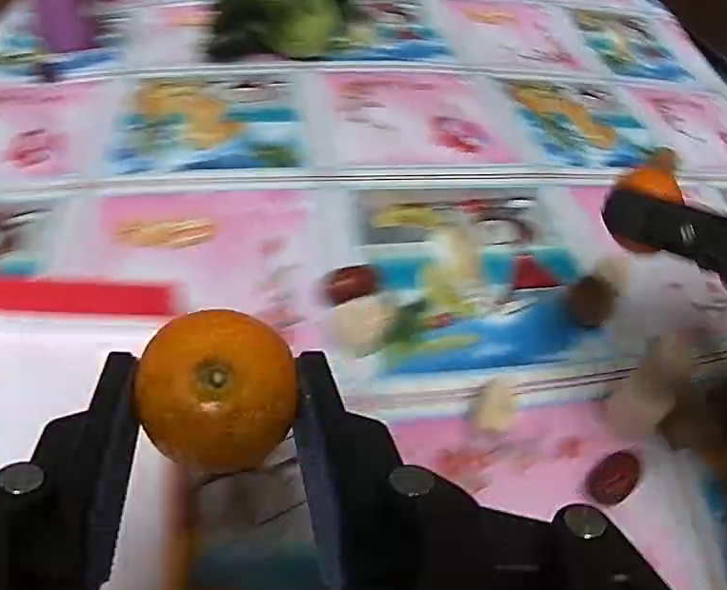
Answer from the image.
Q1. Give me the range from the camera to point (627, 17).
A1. ~22.7 in

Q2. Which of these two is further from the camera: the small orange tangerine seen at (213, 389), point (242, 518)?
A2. Point (242, 518)

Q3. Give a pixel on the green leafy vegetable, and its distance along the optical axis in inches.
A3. (295, 10), 15.9 in

